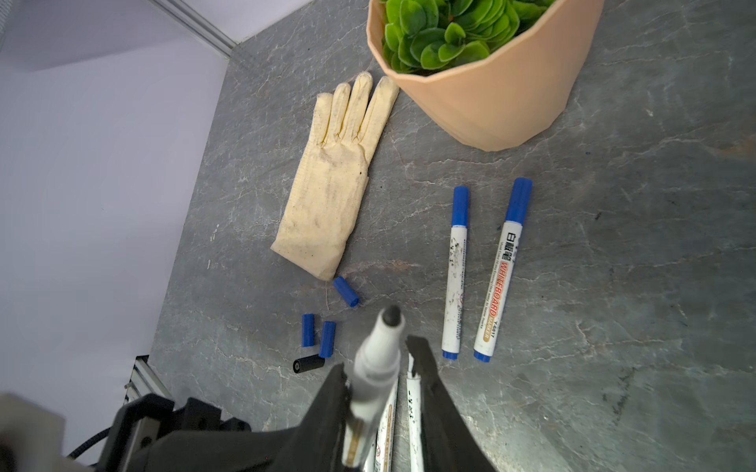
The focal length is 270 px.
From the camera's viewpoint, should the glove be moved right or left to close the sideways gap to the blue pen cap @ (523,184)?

right

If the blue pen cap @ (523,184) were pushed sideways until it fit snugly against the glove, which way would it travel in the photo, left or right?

left

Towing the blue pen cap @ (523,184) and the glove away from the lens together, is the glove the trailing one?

no

